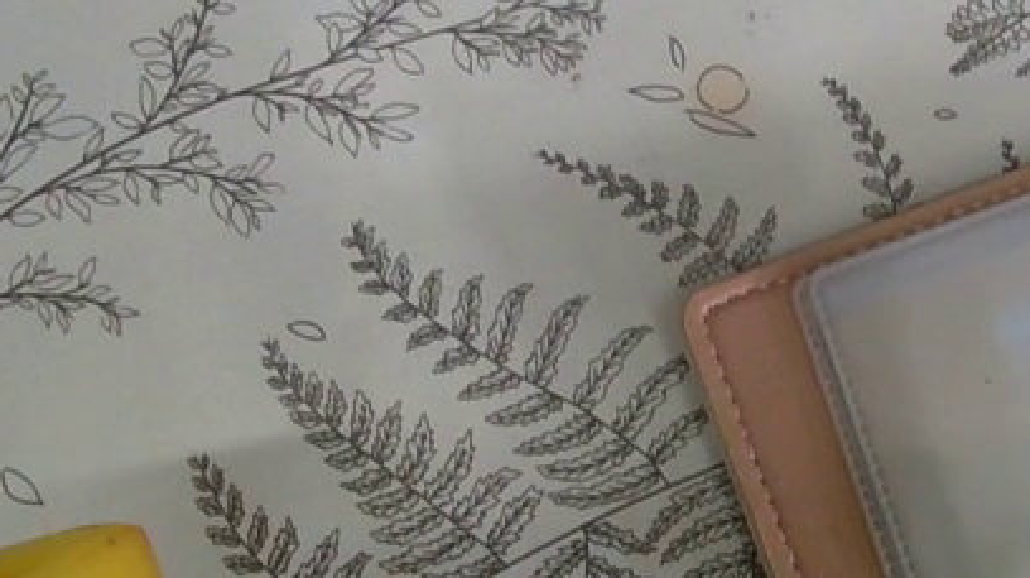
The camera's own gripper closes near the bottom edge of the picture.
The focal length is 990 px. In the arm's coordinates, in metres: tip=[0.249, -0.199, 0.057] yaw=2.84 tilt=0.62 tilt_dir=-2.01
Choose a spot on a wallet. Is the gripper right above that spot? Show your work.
Wallet: at (965, 392)
Where the gripper would land: (616, 502)
Offset right in the image ≈ 0.048 m
Offset up in the image ≈ 0.014 m
Image right, in the arm's axes = (cos(yaw), sin(yaw)) = (cos(2.84), sin(2.84)) = (-0.955, 0.297)
Image up, in the arm's axes = (-sin(yaw), cos(yaw)) = (-0.297, -0.955)
Move = offset right * image right + offset up * image up = 0.048 * (-0.955, 0.297) + 0.014 * (-0.297, -0.955) = (-0.050, 0.001) m
New position = tip + move = (0.249, -0.199) + (-0.050, 0.001) = (0.199, -0.198) m
Length of the move = sqrt((-0.050)^2 + 0.001^2) = 0.050 m
Lined up (within 0.02 m)? 0.050 >= 0.02, so no
